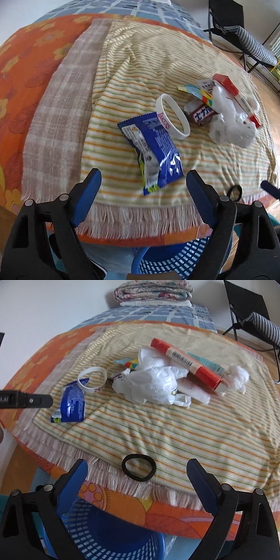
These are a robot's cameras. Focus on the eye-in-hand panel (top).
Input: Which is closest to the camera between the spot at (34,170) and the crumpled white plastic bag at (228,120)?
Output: the spot at (34,170)
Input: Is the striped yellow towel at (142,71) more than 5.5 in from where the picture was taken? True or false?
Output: true
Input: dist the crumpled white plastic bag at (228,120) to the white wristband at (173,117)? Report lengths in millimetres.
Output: approx. 88 mm
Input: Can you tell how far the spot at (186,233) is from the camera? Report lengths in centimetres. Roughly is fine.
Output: approx. 15 cm
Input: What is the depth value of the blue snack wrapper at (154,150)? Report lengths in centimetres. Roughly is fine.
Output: approx. 15 cm
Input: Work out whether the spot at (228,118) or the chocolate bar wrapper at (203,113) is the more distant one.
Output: the chocolate bar wrapper at (203,113)
